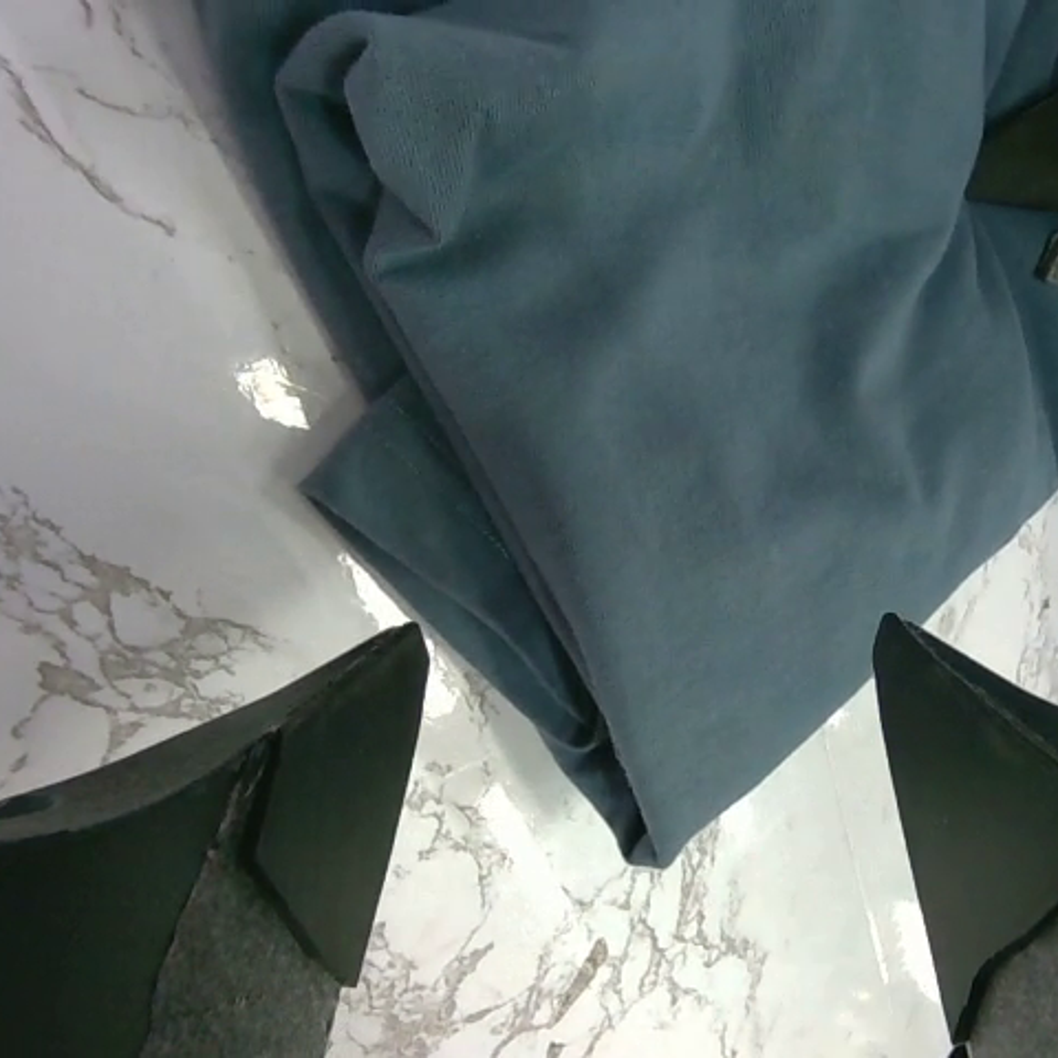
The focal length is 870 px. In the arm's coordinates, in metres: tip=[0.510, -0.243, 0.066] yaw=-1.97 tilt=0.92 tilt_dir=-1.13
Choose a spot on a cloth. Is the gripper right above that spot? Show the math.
Cloth: at (721, 391)
Where the gripper would land: (582, 615)
Error right in the picture: about 0.038 m
Error up in the picture: about 0.039 m
Picture right, in the arm's axes = (cos(yaw), sin(yaw)) = (cos(-1.97), sin(-1.97)) = (-0.389, -0.921)
Picture up, in the arm's axes = (-sin(yaw), cos(yaw)) = (0.921, -0.389)
Move = error right * picture right + error up * picture up = 0.038 * (-0.389, -0.921) + 0.039 * (0.921, -0.389) = (0.021, -0.050) m
Goal = tip + move = (0.510, -0.243) + (0.021, -0.050) = (0.531, -0.293) m
Distance to move = sqrt(0.021^2 + (-0.050)^2) = 0.054 m
Lined up (within 0.02 m)? 0.054 >= 0.02, so no
